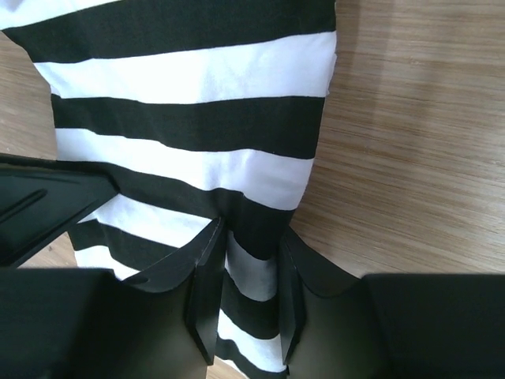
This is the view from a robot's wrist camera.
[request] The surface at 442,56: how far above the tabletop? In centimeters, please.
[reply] Around 0.0 centimeters
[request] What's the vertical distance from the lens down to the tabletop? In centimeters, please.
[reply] Around 11.9 centimeters
